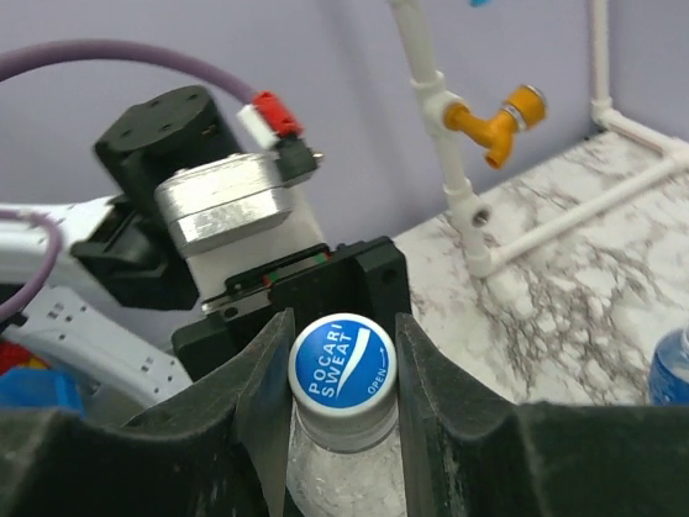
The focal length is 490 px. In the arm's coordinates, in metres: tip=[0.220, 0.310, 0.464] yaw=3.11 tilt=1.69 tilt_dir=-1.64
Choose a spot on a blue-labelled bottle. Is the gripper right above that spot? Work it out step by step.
Blue-labelled bottle: pixel (345, 474)
Where the gripper would land: below the picture
Offset right in the picture ≈ -0.014 m
Offset up in the picture ≈ -0.027 m (as if seen from straight overhead; perspective puts the point's pixel above the landing spot)
Picture right, in the arm's axes = (cos(yaw), sin(yaw)) = (cos(3.11), sin(3.11)) = (-1.000, 0.032)
Picture up, in the arm's axes = (-sin(yaw), cos(yaw)) = (-0.032, -1.000)
Move = offset right · picture right + offset up · picture up = -0.014 · (-1.000, 0.032) + (-0.027) · (-0.032, -1.000) = (0.015, 0.027) m
Target = tip + move = (0.220, 0.310) + (0.015, 0.027) = (0.235, 0.337) m
Length of the move = √(0.015² + 0.027²) = 0.031 m
Lined up (within 0.02 m)? 0.031 ≥ 0.02, so no
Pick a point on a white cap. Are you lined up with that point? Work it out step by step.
White cap: pixel (342, 359)
Where the gripper would land: below the picture
Offset right in the picture ≈ 0.002 m
Offset up in the picture ≈ -0.019 m (as if seen from straight overhead; perspective puts the point's pixel above the landing spot)
Picture right, in the arm's axes = (cos(yaw), sin(yaw)) = (cos(3.11), sin(3.11)) = (-1.000, 0.032)
Picture up, in the arm's axes = (-sin(yaw), cos(yaw)) = (-0.032, -1.000)
Move = offset right · picture right + offset up · picture up = 0.002 · (-1.000, 0.032) + (-0.019) · (-0.032, -1.000) = (-0.001, 0.019) m
Target = tip + move = (0.220, 0.310) + (-0.001, 0.019) = (0.219, 0.329) m
Length of the move = √((-0.001)² + 0.019²) = 0.019 m
Lined up (within 0.02 m)? 0.019 < 0.02, so yes
